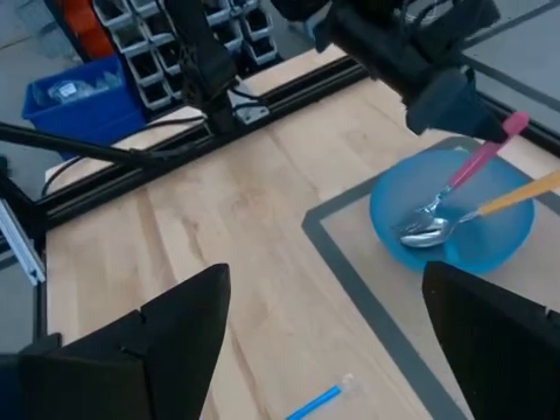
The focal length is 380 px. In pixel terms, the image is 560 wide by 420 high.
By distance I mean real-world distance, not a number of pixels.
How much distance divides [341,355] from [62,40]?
2681mm

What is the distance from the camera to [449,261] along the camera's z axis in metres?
0.44

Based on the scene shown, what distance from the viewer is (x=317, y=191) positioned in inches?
22.27

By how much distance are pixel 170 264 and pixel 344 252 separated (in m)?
0.25

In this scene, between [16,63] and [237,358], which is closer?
[237,358]

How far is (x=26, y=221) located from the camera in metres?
0.62

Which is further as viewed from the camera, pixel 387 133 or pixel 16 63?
pixel 16 63

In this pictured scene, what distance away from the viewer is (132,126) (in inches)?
87.21

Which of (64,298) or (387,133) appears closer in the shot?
(64,298)

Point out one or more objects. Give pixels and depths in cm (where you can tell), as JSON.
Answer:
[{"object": "pink-handled spoon", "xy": [463, 175], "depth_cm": 42.6}, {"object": "orange-handled utensil", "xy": [526, 190]}]

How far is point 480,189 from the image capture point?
452 mm

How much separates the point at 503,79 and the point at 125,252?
211.9cm

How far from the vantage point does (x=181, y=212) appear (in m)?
0.60

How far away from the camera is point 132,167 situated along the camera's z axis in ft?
2.24

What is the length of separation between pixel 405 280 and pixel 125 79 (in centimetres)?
212.6

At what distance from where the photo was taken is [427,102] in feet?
1.01

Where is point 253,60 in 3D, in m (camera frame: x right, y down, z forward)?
(-0.160, -0.923, 2.323)

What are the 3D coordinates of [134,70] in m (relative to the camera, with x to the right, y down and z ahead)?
(-0.810, -0.779, 2.117)
